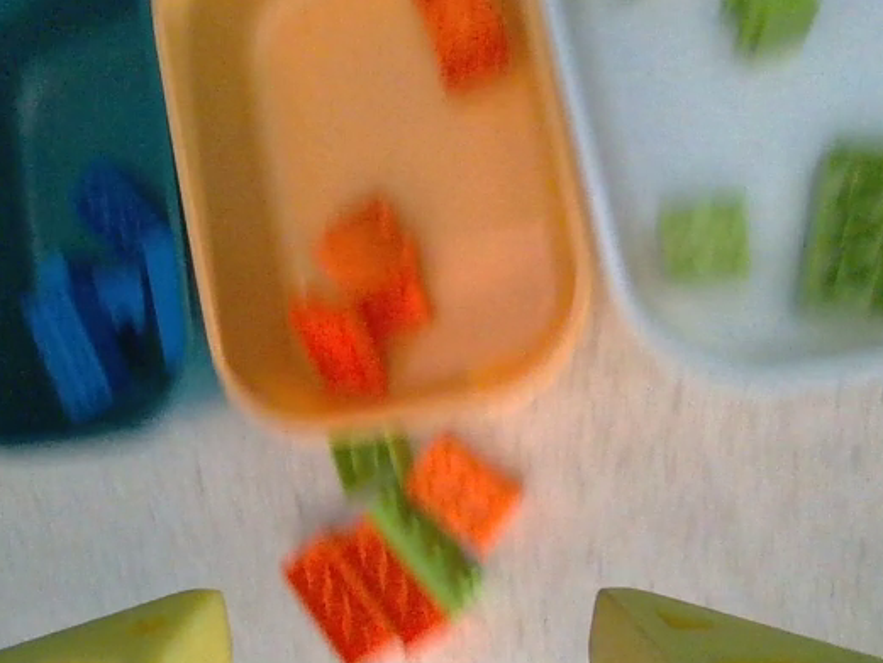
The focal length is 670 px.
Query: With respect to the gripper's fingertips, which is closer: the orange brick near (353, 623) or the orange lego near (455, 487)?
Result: The orange lego
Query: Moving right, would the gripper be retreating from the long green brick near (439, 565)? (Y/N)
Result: N
